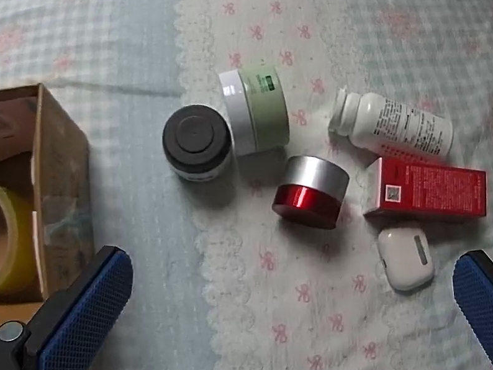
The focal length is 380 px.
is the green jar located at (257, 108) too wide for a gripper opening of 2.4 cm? Yes.
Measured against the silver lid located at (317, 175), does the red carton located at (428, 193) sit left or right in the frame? right
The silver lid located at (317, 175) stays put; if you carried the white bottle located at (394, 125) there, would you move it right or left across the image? left
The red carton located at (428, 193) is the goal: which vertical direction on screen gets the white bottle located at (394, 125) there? down
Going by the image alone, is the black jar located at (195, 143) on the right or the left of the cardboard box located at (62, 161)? right
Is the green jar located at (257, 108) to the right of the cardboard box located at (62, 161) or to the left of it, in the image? right
